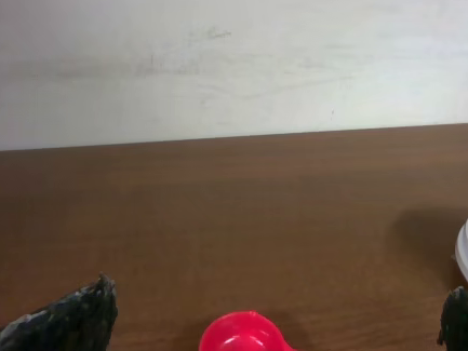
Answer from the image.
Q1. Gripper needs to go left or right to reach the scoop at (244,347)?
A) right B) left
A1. B)

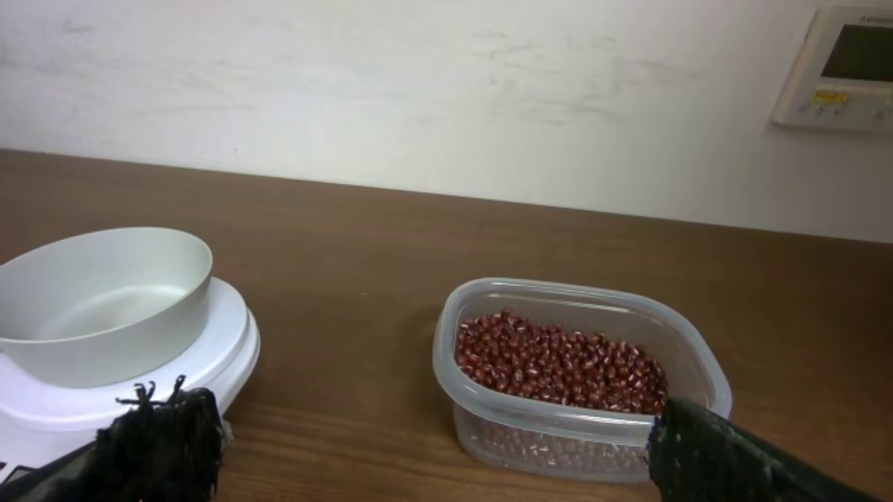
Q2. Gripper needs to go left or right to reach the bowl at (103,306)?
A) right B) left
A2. B)

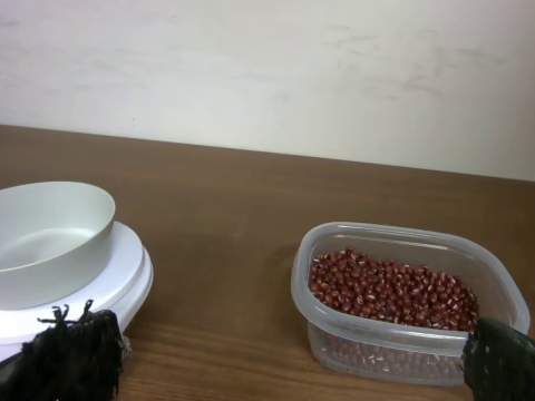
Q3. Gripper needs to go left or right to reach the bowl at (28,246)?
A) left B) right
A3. A)

